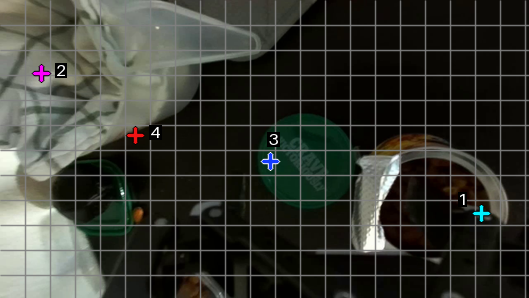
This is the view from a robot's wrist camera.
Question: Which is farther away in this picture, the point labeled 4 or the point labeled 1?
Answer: the point labeled 4

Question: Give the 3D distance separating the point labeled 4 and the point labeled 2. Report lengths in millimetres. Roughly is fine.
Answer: 139 mm

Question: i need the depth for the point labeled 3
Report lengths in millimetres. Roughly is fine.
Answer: 281 mm

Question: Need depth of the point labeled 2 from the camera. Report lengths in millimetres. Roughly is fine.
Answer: 194 mm

